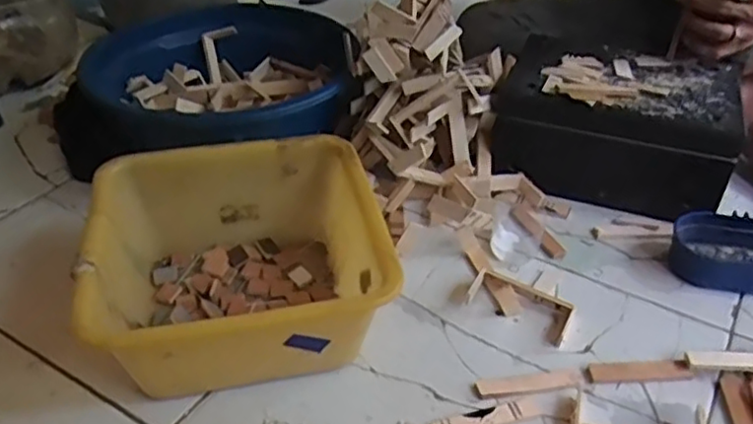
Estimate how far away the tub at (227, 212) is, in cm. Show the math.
Opposite edges: (72, 270), (402, 270)
Real span ≈ 32.5 cm
Apparent span = 402 - 72 = 330 px
Focal length ≈ 670 px
Depth = focal length · real span / apparent span = 670 · 32.5 / 330 = 66.0 cm
